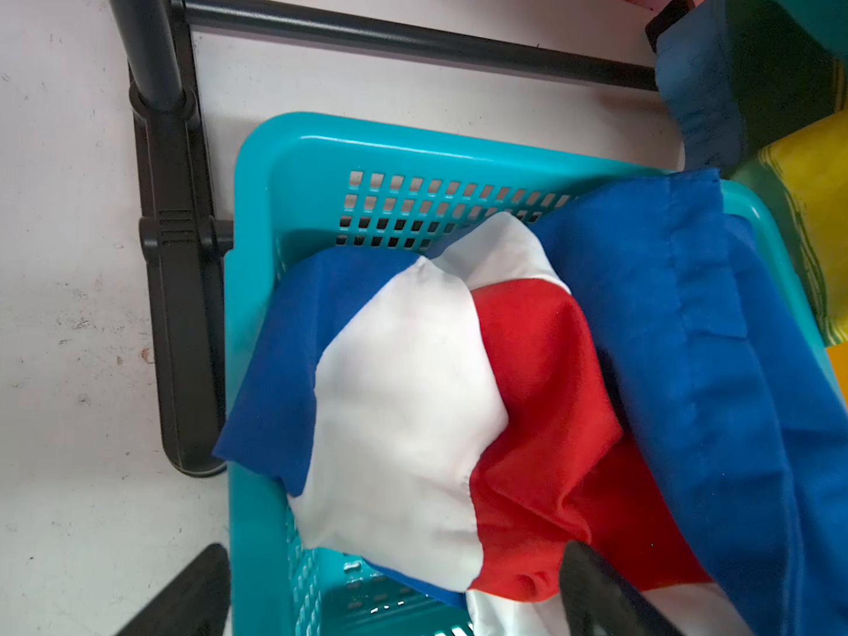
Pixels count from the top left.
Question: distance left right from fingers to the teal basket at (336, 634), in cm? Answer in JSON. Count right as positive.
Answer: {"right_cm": -3.2}

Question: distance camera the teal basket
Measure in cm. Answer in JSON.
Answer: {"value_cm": 21.2}

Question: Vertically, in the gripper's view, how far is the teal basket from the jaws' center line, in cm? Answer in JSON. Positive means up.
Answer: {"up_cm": -13.8}

